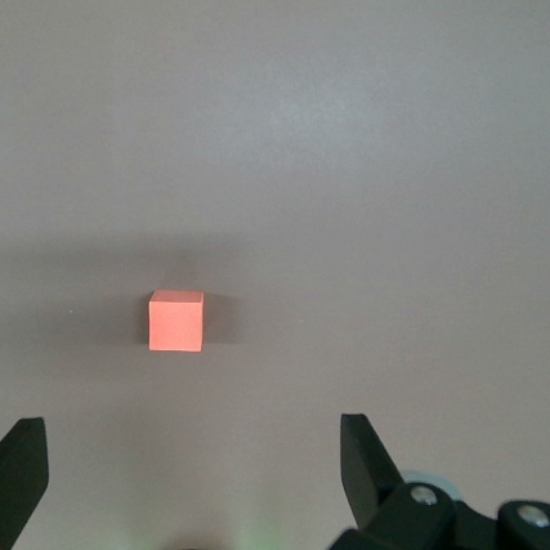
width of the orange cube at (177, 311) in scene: 6 cm.
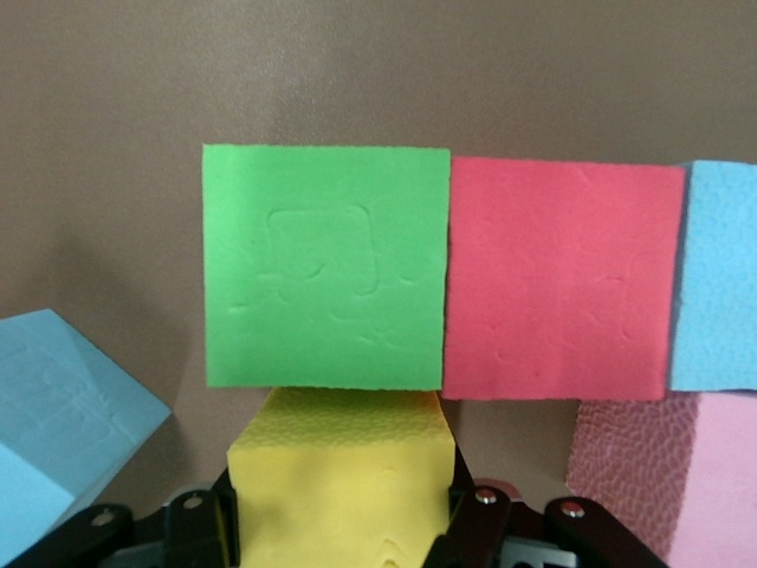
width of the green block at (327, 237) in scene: 6 cm.
